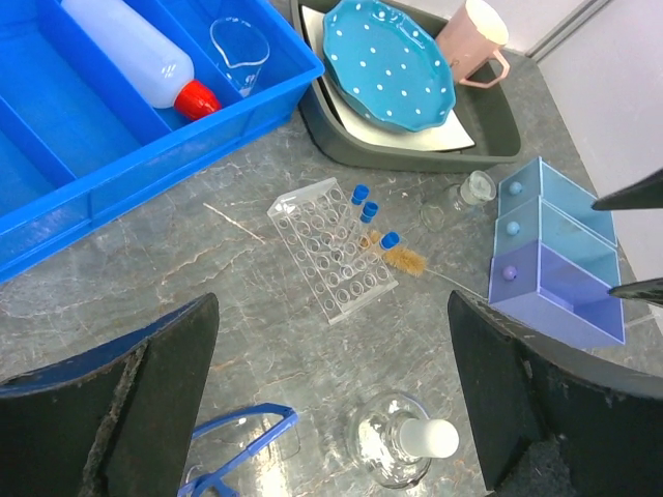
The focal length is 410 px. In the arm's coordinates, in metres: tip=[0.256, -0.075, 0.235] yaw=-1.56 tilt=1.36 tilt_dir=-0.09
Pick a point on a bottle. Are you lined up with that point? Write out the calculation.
Bottle: pixel (478, 191)
Spot straight below the gripper: (210, 382)
Offset right in the picture ≈ 0.248 m
Offset up in the picture ≈ 0.211 m
Picture right, in the arm's axes = (cos(yaw), sin(yaw)) = (cos(-1.56), sin(-1.56)) = (0.011, -1.000)
Picture up, in the arm's axes = (-sin(yaw), cos(yaw)) = (1.000, 0.011)
Move = offset right * picture right + offset up * picture up = 0.248 * (0.011, -1.000) + 0.211 * (1.000, 0.011) = (0.214, -0.246) m
Target = tip + move = (0.256, -0.075) + (0.214, -0.246) = (0.470, -0.321) m
Length of the move = sqrt(0.214^2 + (-0.246)^2) = 0.326 m
Lined up (within 0.02 m)? 0.326 >= 0.02, so no
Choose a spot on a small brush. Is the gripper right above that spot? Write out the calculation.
Small brush: pixel (399, 258)
Spot straight below the gripper: (210, 382)
Offset right in the picture ≈ 0.185 m
Offset up in the picture ≈ 0.144 m
Picture right, in the arm's axes = (cos(yaw), sin(yaw)) = (cos(-1.56), sin(-1.56)) = (0.011, -1.000)
Picture up, in the arm's axes = (-sin(yaw), cos(yaw)) = (1.000, 0.011)
Move = offset right * picture right + offset up * picture up = 0.185 * (0.011, -1.000) + 0.144 * (1.000, 0.011) = (0.146, -0.183) m
Target = tip + move = (0.256, -0.075) + (0.146, -0.183) = (0.402, -0.258) m
Length of the move = sqrt(0.146^2 + (-0.183)^2) = 0.234 m
Lined up (within 0.02 m)? 0.234 >= 0.02, so no
